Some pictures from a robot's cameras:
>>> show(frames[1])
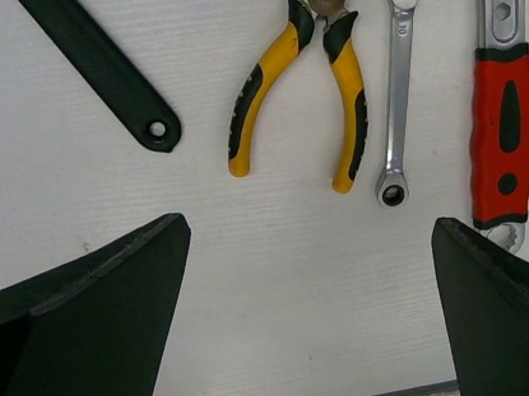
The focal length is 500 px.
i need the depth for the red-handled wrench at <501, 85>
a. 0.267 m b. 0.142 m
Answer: a
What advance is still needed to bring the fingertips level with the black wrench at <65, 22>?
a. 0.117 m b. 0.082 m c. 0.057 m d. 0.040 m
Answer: a
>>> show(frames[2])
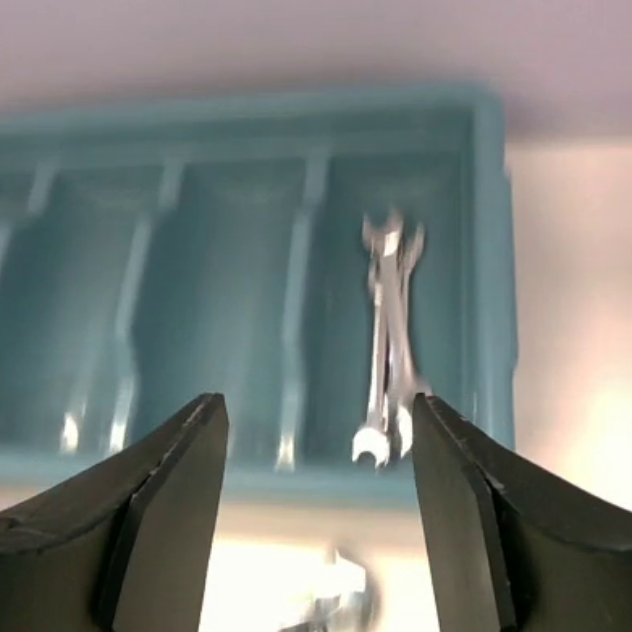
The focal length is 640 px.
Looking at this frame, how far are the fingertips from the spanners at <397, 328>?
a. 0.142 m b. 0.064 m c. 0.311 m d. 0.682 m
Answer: c
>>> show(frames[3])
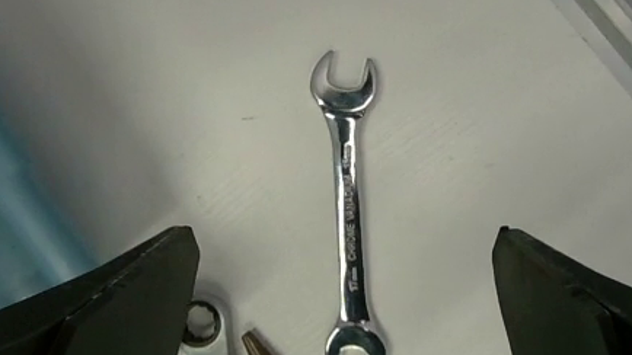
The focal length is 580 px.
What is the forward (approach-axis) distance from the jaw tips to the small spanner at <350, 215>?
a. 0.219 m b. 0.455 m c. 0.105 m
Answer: c
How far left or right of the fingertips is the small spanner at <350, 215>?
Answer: 0.004 m right
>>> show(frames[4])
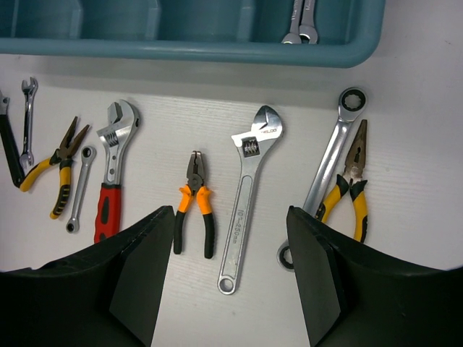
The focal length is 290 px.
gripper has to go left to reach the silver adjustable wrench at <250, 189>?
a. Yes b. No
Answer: b
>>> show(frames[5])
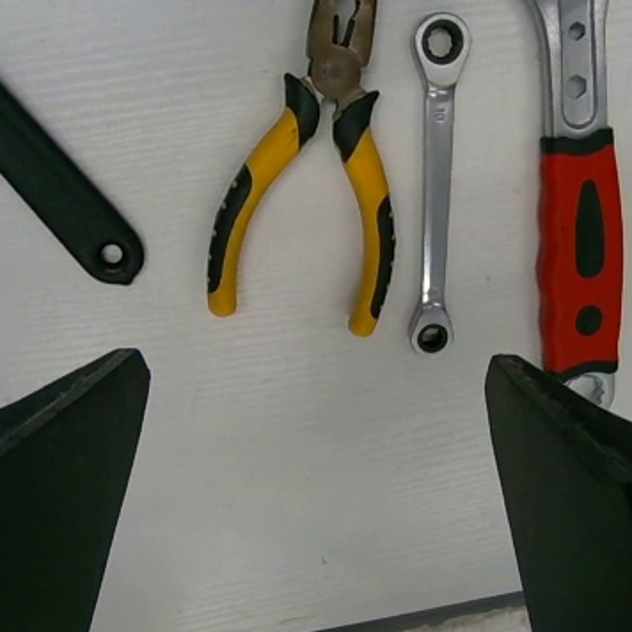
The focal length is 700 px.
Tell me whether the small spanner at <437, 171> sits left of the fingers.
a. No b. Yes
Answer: a
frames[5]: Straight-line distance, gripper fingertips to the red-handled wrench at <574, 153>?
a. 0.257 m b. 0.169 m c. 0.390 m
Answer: b
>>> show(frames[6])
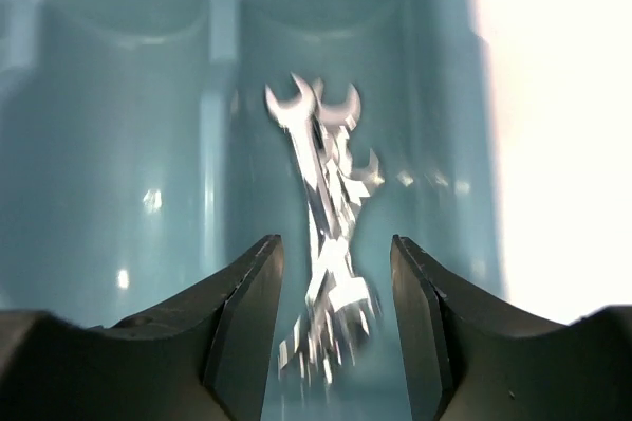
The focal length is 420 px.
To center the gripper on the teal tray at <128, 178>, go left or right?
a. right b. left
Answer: b
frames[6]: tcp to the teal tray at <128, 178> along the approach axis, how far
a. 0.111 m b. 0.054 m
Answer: a
